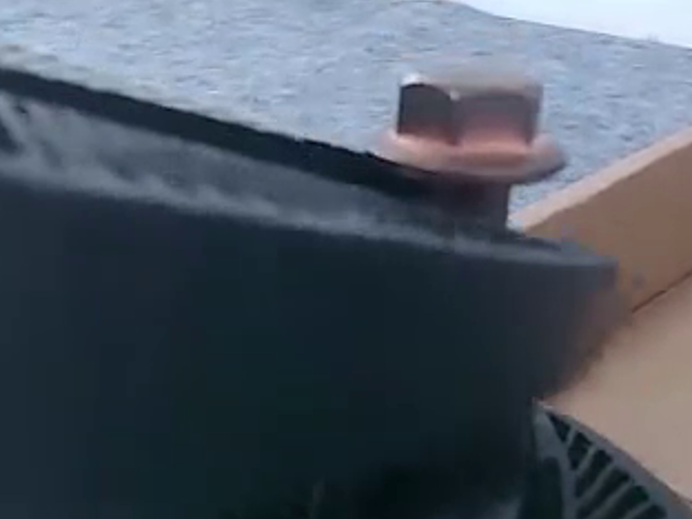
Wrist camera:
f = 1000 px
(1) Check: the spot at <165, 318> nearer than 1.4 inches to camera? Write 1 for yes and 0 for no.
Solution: 0
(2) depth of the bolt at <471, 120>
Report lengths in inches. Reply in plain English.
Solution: The bolt at <471, 120> is at a depth of 3.8 inches.
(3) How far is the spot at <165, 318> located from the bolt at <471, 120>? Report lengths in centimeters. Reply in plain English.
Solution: Measured in 3D, the distance from the spot at <165, 318> to the bolt at <471, 120> is 4.6 centimeters.
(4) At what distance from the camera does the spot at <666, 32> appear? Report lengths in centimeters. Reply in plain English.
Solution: The spot at <666, 32> has a depth from the camera of 43.4 centimeters.
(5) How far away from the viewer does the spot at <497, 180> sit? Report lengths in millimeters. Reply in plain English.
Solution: Looking through the camera, the spot at <497, 180> is about 97 millimeters away.
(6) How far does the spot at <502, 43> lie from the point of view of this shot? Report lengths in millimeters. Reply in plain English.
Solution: Along the camera's viewing axis, the spot at <502, 43> is 442 millimeters out.
